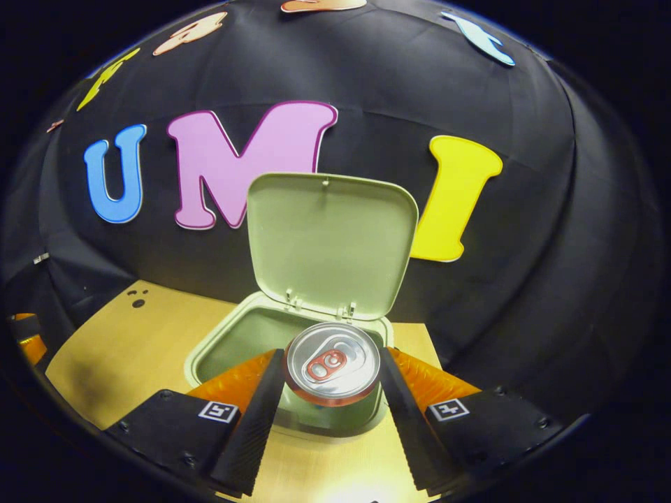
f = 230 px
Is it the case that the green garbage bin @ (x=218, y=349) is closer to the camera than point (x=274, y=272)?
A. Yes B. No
A. Yes
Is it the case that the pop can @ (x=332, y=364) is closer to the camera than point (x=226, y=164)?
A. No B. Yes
B. Yes
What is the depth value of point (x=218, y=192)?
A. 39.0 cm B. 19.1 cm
A. 39.0 cm
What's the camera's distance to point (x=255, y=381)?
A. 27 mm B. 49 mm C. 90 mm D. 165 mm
C. 90 mm
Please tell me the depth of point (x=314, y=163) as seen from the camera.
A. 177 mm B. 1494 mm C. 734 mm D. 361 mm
D. 361 mm
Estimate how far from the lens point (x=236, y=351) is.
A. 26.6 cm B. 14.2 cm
A. 26.6 cm
